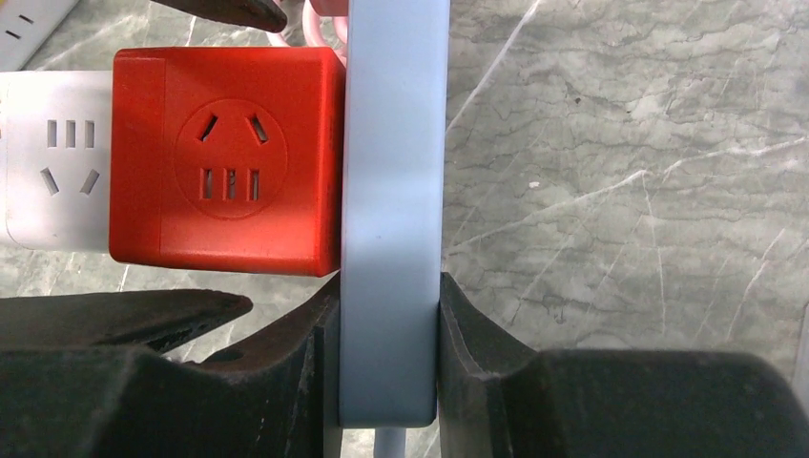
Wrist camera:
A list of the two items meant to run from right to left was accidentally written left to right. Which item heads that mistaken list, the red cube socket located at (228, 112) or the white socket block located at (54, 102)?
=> the white socket block
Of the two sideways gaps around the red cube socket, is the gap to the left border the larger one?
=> no
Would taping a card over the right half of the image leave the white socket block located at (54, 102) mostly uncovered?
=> yes
